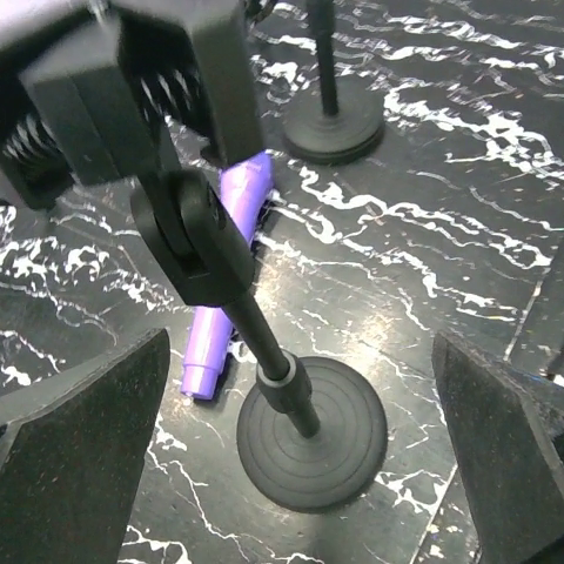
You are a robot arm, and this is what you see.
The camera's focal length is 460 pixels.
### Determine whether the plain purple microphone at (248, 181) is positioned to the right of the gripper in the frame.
No.

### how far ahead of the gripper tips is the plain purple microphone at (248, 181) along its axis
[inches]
9.9 in.

